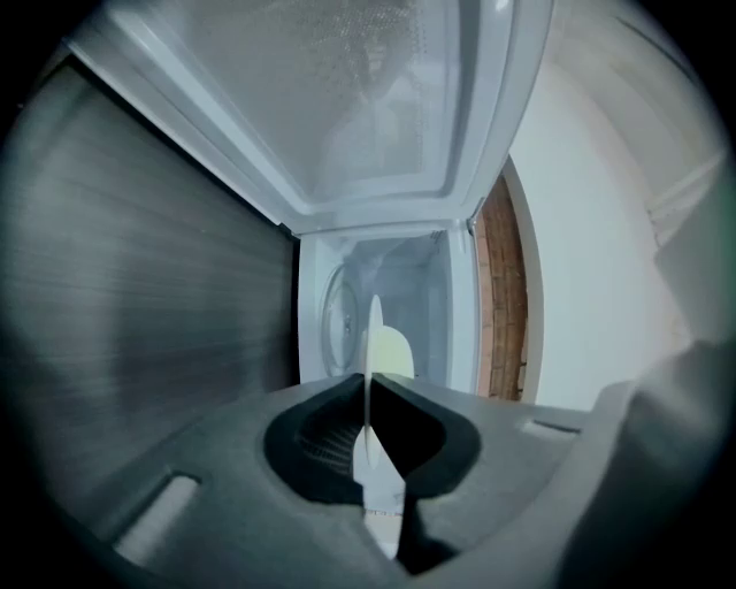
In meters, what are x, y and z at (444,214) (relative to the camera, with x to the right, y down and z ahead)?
(0.085, -0.089, 0.176)

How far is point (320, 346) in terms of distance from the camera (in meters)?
0.225

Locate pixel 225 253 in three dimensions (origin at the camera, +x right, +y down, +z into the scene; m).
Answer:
(-0.142, -0.039, 0.142)

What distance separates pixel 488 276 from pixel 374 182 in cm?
67.3

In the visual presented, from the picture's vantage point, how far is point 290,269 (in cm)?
24.2

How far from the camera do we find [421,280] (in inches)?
17.72

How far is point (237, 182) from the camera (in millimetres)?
123

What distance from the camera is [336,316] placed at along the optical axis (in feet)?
0.959

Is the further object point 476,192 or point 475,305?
point 475,305

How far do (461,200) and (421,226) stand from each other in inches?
2.31

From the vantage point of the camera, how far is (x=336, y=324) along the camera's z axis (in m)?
0.294

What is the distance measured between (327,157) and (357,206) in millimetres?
62

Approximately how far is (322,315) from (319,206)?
0.462 feet

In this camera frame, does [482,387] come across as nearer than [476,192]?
No

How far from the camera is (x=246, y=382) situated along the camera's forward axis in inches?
6.09

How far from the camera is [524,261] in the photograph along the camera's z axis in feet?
1.811
